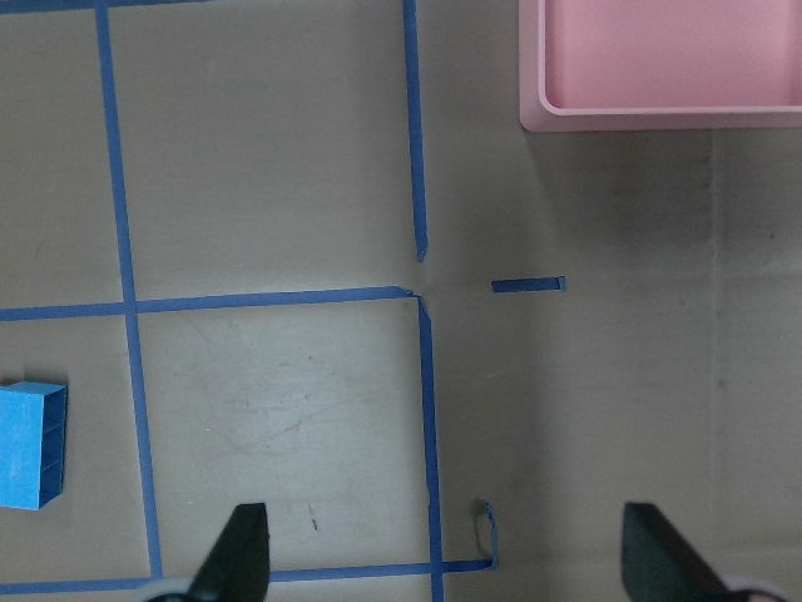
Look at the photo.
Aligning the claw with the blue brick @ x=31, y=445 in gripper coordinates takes 12.1 inches left and 3.4 inches down.
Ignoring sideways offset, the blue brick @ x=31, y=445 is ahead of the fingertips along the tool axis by 11.1 inches.
